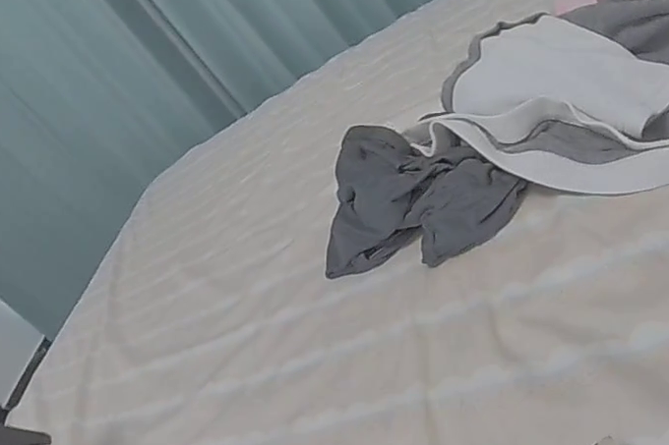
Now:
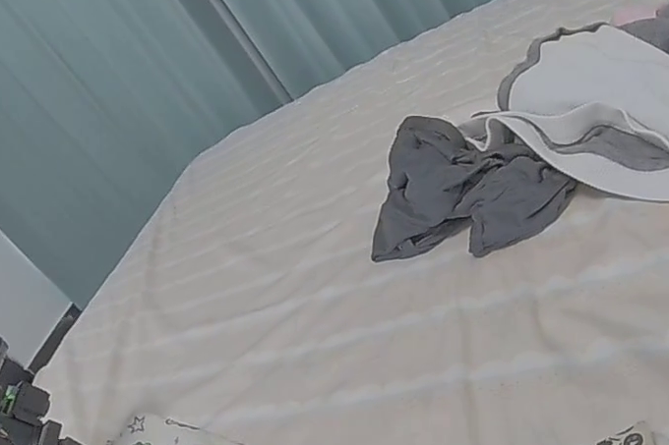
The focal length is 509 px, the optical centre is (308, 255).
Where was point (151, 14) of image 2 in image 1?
[97, 39]
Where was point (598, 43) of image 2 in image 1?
[539, 35]
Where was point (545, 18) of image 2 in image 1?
[488, 12]
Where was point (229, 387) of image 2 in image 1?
[192, 420]
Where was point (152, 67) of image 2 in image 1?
[102, 92]
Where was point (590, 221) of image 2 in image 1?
[544, 221]
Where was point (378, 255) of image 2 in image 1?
[332, 272]
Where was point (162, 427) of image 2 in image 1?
out of view
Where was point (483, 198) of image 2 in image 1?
[433, 206]
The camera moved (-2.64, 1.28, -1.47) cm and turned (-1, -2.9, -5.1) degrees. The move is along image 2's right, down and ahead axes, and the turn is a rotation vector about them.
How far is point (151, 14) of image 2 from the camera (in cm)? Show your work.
Same point in image 1: (97, 39)
Lens distortion: too large to triangulate
Depth ≈ 156.2 cm
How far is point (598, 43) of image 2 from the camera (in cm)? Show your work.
Same point in image 1: (539, 35)
Lens distortion: too large to triangulate
Depth ≈ 46.4 cm
